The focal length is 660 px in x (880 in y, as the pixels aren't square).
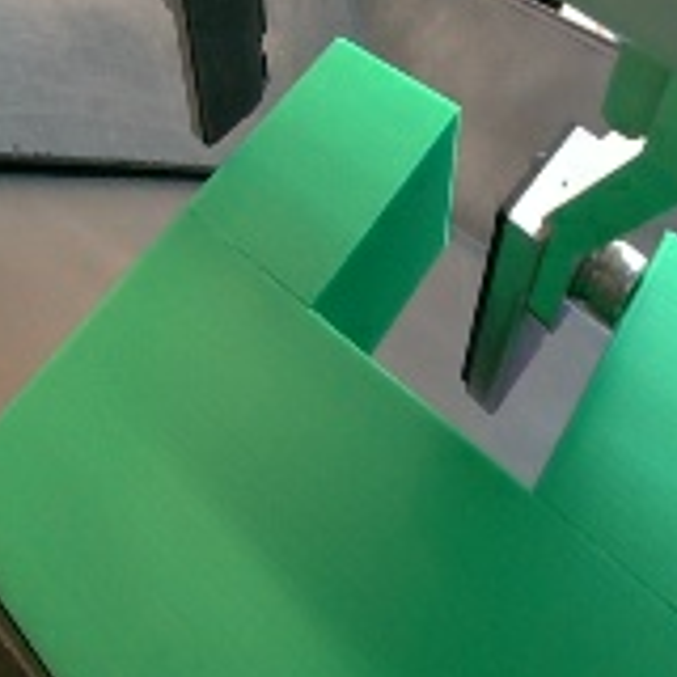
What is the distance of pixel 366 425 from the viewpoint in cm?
10.5

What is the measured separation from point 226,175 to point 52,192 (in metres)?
0.18

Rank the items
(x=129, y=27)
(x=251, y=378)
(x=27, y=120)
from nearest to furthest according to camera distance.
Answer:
(x=251, y=378)
(x=27, y=120)
(x=129, y=27)

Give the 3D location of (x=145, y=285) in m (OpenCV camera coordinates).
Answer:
(-0.035, -0.007, 0.119)

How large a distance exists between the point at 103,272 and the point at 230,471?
16.4cm

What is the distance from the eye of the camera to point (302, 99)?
0.14m

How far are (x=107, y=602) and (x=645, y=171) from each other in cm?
8.9

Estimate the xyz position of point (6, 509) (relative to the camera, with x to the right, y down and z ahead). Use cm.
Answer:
(-5.2, 2.0, 10.1)

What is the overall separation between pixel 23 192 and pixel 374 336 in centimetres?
18.9

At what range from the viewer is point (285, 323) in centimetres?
11.4

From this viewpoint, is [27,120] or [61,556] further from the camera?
[27,120]

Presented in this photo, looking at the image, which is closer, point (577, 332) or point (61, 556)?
point (61, 556)

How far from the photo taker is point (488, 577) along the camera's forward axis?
0.310 feet

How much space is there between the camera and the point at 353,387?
4.25 inches

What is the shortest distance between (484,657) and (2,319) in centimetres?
16.5

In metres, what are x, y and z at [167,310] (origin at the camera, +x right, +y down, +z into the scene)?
(-0.030, -0.004, 0.116)

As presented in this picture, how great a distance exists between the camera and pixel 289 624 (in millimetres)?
91

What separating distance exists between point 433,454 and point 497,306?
3.1 centimetres

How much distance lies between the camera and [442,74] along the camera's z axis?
561 mm

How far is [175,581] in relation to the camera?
9.4 centimetres

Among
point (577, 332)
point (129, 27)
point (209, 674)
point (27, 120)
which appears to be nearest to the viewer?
point (209, 674)

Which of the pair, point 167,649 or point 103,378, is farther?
point 103,378

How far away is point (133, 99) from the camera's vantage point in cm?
33.6
